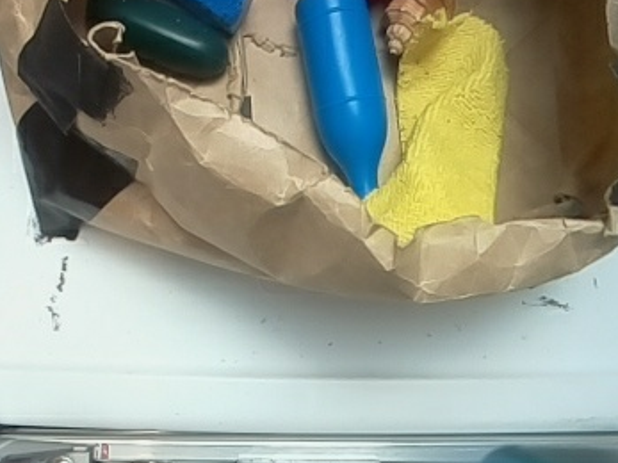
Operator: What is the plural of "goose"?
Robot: Geese
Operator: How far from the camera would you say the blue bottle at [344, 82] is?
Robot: Somewhere near 10.2 inches.
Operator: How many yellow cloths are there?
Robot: There is one yellow cloth.
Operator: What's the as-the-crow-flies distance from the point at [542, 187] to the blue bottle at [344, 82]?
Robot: Around 3.9 inches, point to point.
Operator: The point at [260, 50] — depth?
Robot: It's about 11.2 inches away.
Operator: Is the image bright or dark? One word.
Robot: Bright
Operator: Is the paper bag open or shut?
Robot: Open
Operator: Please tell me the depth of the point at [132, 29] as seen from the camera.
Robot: Roughly 10.4 inches.
